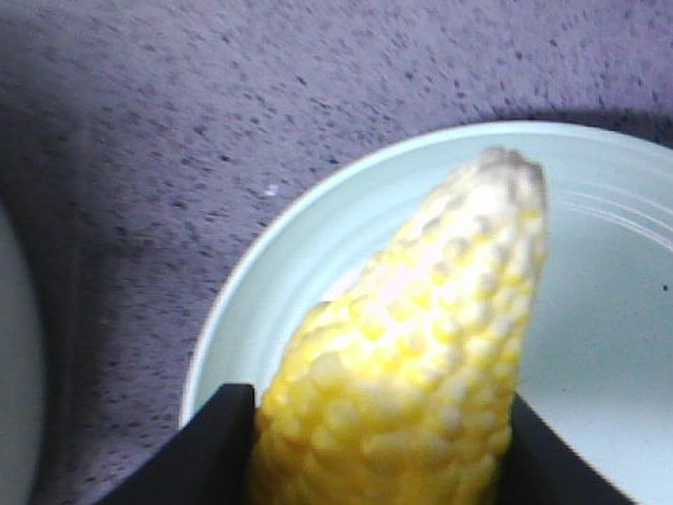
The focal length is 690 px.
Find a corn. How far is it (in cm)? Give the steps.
Pixel: (373, 472)
Endpoints: (281, 368), (508, 411)
Size in pixels = √((508 - 281)² + (411 - 368)²) = 231 px
Real size ≈ 3.4 cm
Depth = focal length · real size / size in pixels = 690 · 3.4 / 231 = 10.2 cm
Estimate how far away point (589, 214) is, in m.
0.196
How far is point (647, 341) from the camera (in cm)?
20.1
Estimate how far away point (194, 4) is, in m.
0.255
